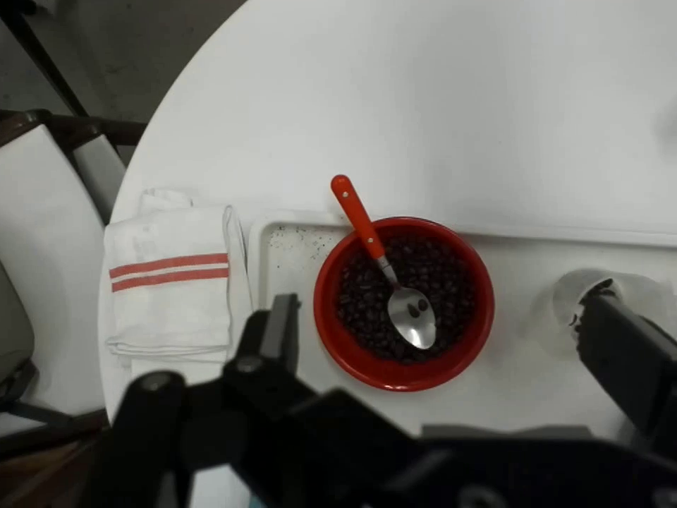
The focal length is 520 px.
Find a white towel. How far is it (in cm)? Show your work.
Pixel: (168, 251)
Endpoints: (170, 360), (176, 191)
Size in the image = √((176 − 170)² + (360 − 191)²) = 169 px
Actual size ≈ 17.1 cm
Depth = focal length × actual size / size in the image = 520 × 17.1 / 169 = 52.6 cm
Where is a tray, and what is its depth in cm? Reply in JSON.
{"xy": [525, 389], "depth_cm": 52.4}
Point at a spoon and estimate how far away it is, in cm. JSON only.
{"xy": [412, 318], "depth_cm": 50.0}
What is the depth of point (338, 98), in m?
0.519
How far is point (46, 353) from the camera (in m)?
0.810
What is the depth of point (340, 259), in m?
0.489
